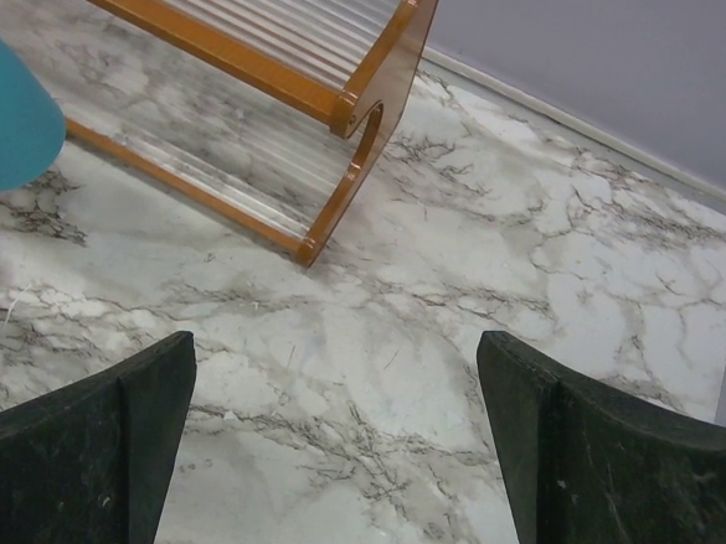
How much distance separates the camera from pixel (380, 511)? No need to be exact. 36 cm.
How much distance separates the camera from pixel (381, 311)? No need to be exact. 42 cm.
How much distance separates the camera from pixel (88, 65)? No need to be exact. 47 cm.
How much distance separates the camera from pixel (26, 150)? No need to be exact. 30 cm.
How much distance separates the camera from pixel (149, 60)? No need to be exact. 48 cm.
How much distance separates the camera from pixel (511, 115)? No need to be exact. 51 cm.
